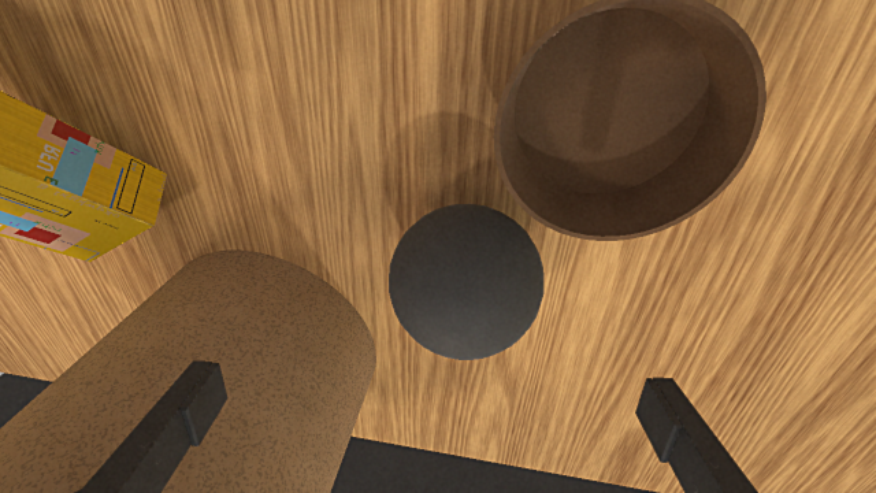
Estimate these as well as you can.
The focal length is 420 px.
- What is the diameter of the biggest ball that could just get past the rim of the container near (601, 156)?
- 0.07 m
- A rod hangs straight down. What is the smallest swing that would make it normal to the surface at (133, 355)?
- 90°
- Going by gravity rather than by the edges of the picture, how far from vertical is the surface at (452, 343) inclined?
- 81°
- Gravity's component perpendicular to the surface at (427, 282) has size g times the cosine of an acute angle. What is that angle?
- 38°
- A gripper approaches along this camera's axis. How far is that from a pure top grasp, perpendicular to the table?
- 35°
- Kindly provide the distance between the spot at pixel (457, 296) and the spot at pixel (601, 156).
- 0.07 m
